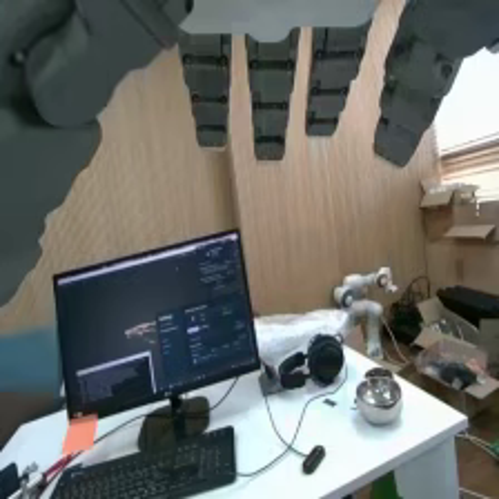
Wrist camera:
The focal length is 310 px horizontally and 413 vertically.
**Depth of the monitor at pixel <157, 324> from the viewer?**
~0.874 m.

**distance from camera to the round metal pot at pixel <379, 397>?**
~0.747 m.

**If you measured the monitor at pixel <157, 324> with a tape, what would you get along its longest side?**
~0.531 m.

